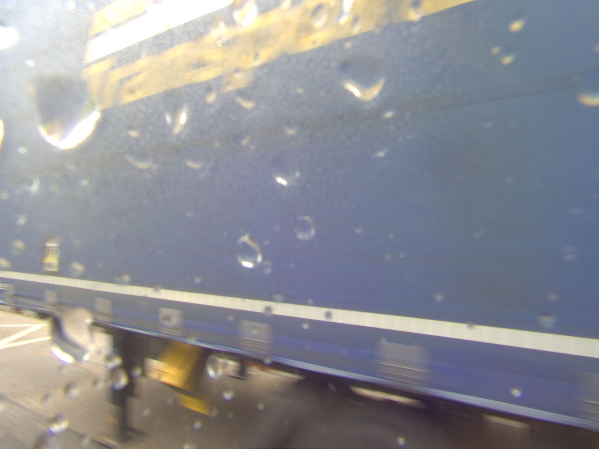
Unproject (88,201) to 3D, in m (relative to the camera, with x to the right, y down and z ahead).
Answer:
(-1.28, -0.13, 2.17)

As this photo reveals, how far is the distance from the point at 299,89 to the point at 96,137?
4.82 feet

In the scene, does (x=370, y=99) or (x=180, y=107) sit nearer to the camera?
(x=370, y=99)

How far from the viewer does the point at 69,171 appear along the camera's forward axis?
229 cm

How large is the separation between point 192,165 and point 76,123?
3.99 ft

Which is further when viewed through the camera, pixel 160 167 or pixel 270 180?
pixel 160 167

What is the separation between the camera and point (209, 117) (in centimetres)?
157

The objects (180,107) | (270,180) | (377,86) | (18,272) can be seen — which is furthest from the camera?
(18,272)

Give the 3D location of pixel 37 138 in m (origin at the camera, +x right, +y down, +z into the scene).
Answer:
(-1.81, -0.57, 2.46)

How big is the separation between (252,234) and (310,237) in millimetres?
418

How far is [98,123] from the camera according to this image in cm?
214

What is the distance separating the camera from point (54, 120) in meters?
2.35

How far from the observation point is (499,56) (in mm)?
1048

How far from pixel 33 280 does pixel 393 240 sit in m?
2.36

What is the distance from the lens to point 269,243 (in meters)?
1.43

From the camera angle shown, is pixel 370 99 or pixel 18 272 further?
pixel 18 272

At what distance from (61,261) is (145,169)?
3.01ft

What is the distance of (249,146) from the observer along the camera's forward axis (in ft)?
4.93

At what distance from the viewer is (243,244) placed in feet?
5.41

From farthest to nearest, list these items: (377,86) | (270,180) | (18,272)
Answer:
(18,272), (270,180), (377,86)

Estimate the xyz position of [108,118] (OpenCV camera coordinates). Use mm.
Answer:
(-1128, -598, 2115)

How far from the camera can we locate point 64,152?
2302mm

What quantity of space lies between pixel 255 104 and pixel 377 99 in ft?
1.65
